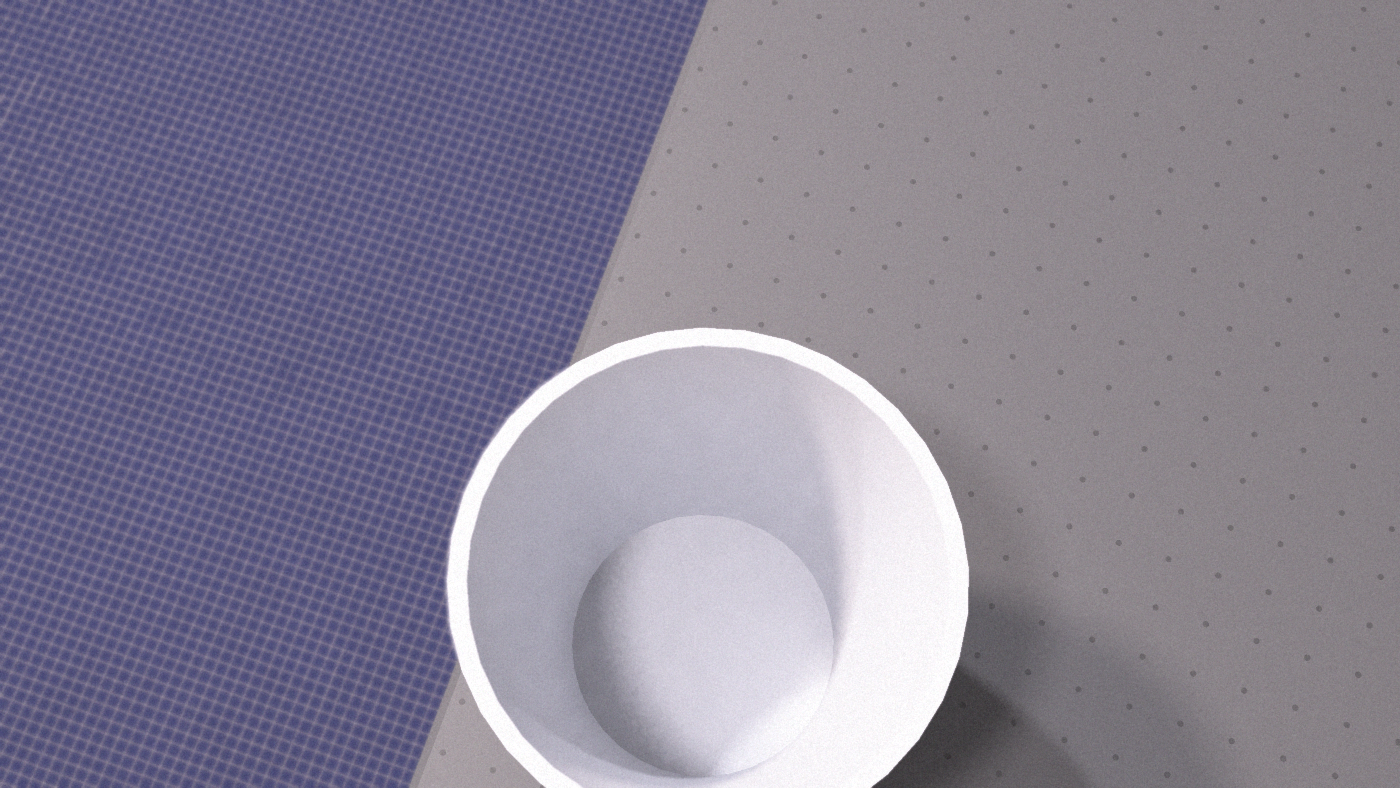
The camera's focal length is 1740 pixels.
[request] Which is further into the scene, the spot at pixel (885,700) or the cup near (708,572)?
A) the spot at pixel (885,700) B) the cup near (708,572)
[reply] B) the cup near (708,572)
[request] How far into the scene is the spot at pixel (687,761), counting from the camera?
A) 728 mm B) 1569 mm C) 338 mm D) 3381 mm
[reply] C) 338 mm
[request] I want the one farther from the camera, the spot at pixel (1258,192) or the spot at pixel (794,770).
A) the spot at pixel (794,770) B) the spot at pixel (1258,192)
[reply] B) the spot at pixel (1258,192)
[request] I want to know how far the spot at pixel (775,327) is from the camera.
A) 368 mm B) 552 mm
[reply] A) 368 mm
